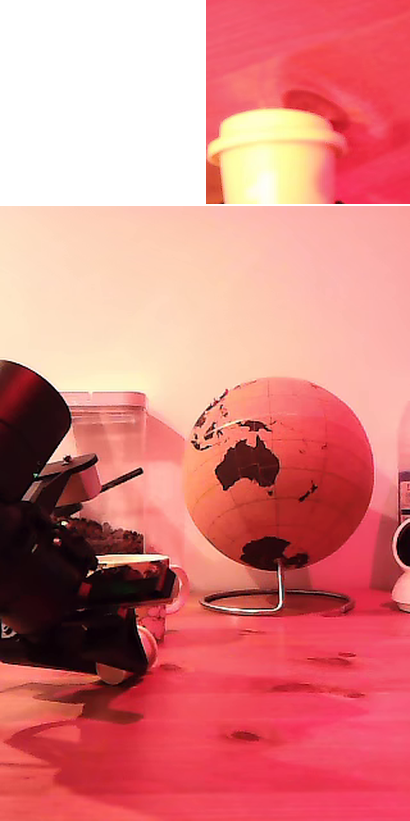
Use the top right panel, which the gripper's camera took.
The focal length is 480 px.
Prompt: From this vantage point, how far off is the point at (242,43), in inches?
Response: ~6.6 in

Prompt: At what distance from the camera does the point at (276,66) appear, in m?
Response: ~0.166 m

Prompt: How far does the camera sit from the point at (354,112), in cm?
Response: ~16.3 cm

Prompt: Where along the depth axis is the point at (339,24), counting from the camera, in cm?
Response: ~18.1 cm

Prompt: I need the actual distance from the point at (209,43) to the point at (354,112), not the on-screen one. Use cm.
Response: ~5.5 cm

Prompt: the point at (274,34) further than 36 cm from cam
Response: no

